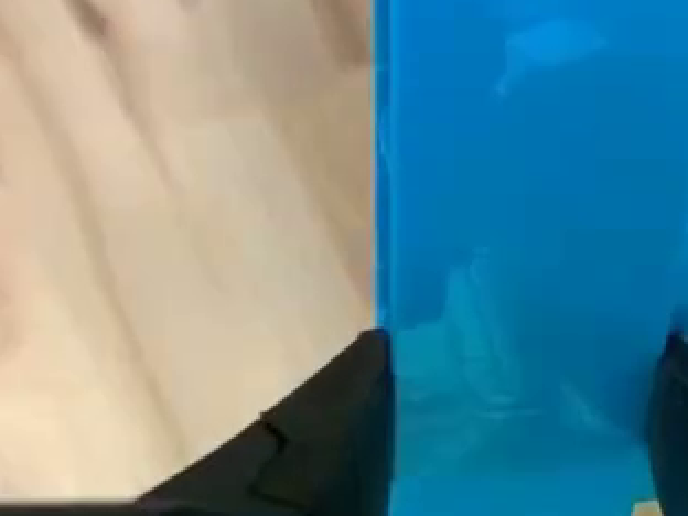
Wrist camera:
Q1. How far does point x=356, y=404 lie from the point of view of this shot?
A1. Roughly 3.2 inches.

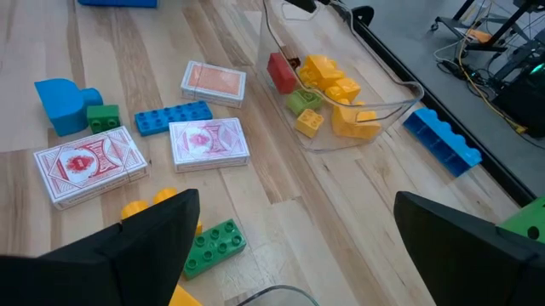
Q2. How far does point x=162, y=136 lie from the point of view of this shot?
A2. Roughly 14.1 inches.

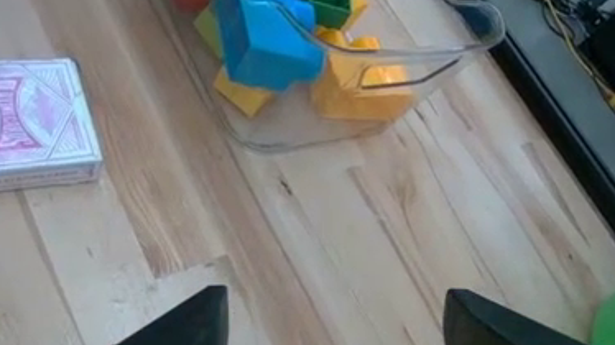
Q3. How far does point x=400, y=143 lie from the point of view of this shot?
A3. Roughly 16.3 inches.

